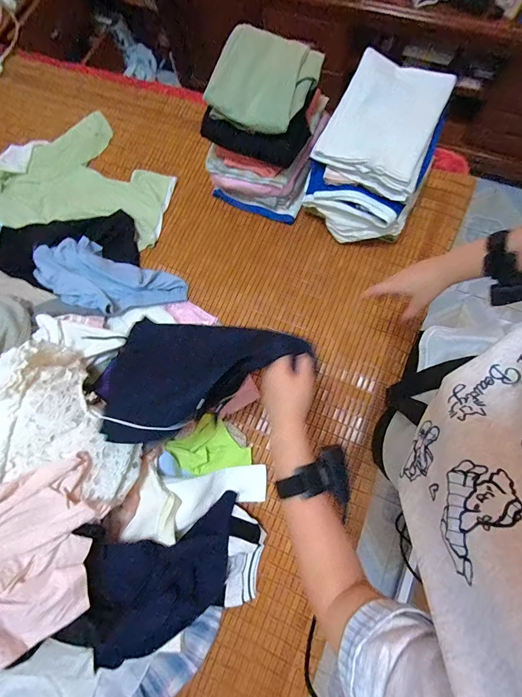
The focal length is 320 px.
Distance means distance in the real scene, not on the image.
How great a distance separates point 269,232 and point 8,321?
67.6 centimetres

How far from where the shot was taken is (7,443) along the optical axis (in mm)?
522

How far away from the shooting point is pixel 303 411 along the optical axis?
1.451 feet

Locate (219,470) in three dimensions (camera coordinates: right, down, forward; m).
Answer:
(-0.097, 0.282, 0.744)

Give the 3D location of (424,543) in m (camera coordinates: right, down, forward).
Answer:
(0.132, 0.158, 0.261)

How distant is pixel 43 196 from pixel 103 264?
0.36 metres

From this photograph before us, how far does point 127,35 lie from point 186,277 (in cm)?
167.3

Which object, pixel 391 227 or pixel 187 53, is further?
pixel 187 53

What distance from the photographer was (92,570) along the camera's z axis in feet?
1.78

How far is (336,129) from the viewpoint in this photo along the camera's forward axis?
2.373 ft

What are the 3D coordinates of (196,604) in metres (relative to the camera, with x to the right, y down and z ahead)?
(-0.137, 0.543, 0.685)

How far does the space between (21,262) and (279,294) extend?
0.69 meters

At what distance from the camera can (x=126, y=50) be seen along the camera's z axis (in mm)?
1730

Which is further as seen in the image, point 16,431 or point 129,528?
point 129,528

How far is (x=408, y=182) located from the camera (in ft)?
2.25

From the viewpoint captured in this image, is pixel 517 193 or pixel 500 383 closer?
pixel 500 383

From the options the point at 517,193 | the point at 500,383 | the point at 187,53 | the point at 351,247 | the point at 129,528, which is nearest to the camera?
the point at 500,383

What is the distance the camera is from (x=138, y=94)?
3.504 feet

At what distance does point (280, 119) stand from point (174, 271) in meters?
0.45

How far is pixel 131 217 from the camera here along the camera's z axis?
0.96 m

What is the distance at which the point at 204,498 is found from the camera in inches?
27.65

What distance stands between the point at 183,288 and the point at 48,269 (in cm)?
33.7

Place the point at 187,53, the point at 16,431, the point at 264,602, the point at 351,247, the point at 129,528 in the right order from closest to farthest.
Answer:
1. the point at 16,431
2. the point at 129,528
3. the point at 264,602
4. the point at 351,247
5. the point at 187,53
